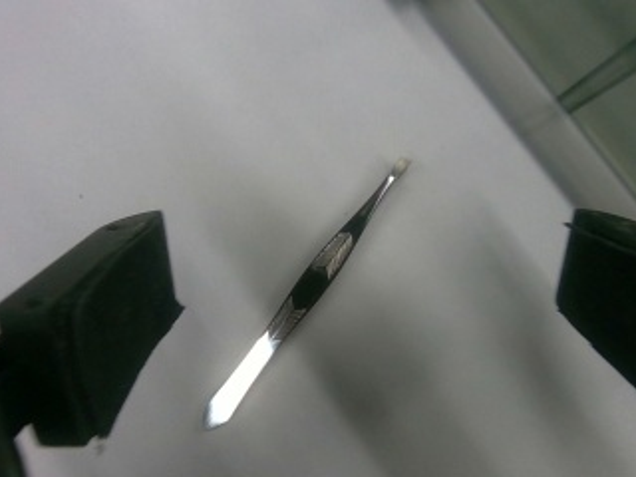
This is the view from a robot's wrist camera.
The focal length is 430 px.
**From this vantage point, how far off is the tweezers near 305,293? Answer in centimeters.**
11.8 cm

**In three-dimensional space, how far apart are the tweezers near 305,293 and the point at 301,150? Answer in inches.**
1.5 in

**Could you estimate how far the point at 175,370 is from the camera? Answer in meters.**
0.120 m

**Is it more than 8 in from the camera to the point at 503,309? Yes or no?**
no

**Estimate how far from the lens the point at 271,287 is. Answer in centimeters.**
11.9 cm

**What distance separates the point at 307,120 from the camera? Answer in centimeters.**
11.9 cm

